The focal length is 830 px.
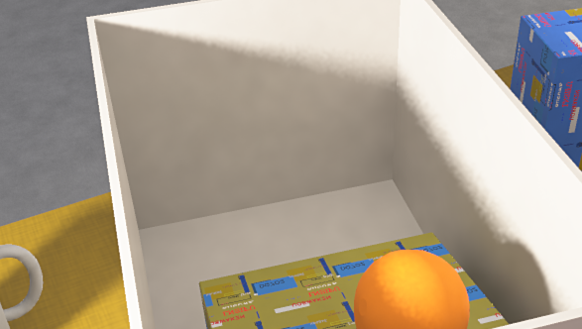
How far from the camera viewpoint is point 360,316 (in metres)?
0.50

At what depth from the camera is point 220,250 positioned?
29.29 inches

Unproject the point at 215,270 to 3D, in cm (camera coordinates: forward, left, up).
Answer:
(72.4, 6.6, -9.2)

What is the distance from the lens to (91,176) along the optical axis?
6.069 ft

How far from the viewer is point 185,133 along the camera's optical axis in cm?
72.0

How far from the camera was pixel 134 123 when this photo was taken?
0.70 m

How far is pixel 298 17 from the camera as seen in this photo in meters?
0.68

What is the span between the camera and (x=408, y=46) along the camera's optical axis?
2.283 ft

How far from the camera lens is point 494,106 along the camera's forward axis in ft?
1.81

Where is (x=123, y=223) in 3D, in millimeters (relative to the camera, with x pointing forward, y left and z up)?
(449, 90, -32)

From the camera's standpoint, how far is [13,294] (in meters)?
0.71
